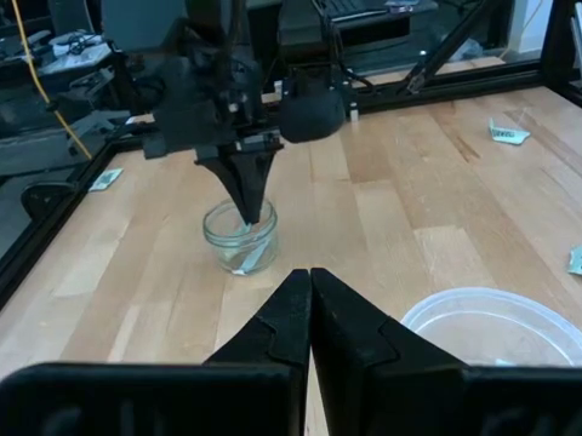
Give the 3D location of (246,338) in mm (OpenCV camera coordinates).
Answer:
(-8, 21, 67)

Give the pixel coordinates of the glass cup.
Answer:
(243, 237)

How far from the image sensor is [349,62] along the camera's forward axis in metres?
0.949

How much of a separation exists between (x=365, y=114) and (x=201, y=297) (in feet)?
1.390

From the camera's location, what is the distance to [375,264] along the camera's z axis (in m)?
0.366

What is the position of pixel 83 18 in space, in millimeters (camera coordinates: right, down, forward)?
(-1544, -1479, 2830)

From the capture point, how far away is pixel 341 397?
0.079 metres

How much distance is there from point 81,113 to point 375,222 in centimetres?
347.8

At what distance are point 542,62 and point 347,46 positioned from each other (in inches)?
18.24

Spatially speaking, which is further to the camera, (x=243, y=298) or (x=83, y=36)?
(x=83, y=36)

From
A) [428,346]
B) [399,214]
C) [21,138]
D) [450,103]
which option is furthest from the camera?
[21,138]

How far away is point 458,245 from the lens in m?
0.371

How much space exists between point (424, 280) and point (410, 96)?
1.294 feet

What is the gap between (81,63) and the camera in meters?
1.801

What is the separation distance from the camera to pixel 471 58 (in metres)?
0.757

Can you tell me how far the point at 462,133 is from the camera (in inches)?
21.47

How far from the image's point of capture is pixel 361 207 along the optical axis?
441 millimetres

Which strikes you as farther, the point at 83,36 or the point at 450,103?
the point at 83,36
